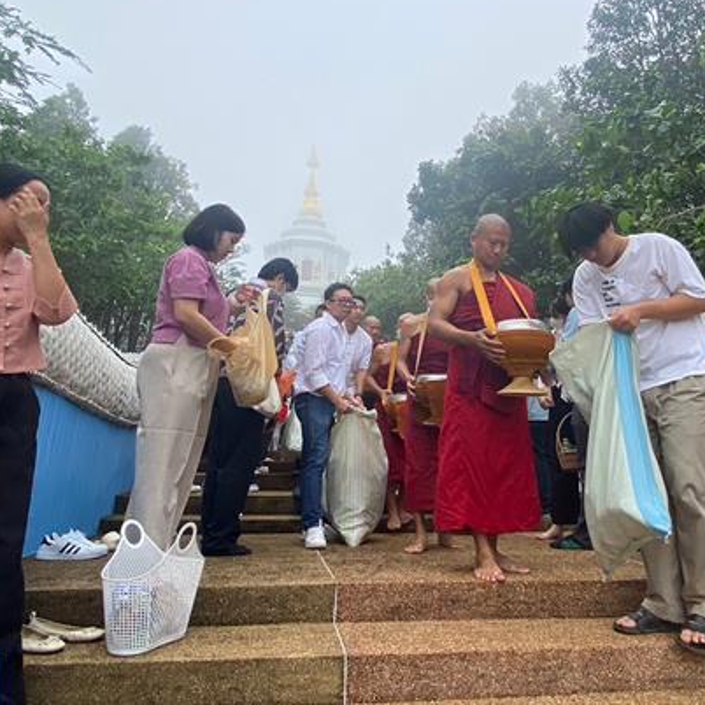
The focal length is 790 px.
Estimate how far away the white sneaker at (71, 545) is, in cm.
389.5
